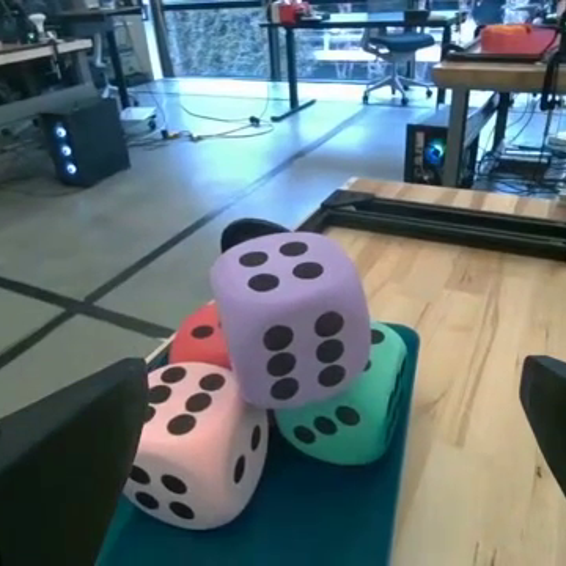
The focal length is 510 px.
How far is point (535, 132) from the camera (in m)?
2.85
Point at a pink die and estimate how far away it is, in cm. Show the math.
Pixel: (203, 442)
Edge pixels: (182, 527), (219, 366)
Size in the image = √((219 − 182)² + (527 − 366)²) = 165 px
Physical size ≈ 10.2 cm
Depth = focal length × physical size / size in the image = 510 × 10.2 / 165 = 31.5 cm
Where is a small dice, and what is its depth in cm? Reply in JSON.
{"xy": [340, 430], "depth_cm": 33.8}
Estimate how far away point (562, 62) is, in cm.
159.0
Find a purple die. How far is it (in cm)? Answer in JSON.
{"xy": [286, 285], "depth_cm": 27.6}
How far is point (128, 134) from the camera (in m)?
4.40
